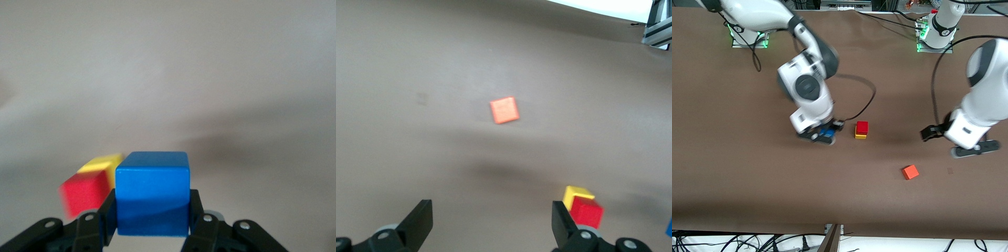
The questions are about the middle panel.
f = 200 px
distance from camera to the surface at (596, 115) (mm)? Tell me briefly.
Close to 495 millimetres.

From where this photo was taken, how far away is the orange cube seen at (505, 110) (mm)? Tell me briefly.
The depth is 439 millimetres.

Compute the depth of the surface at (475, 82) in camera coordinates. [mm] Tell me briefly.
It's 471 millimetres away.

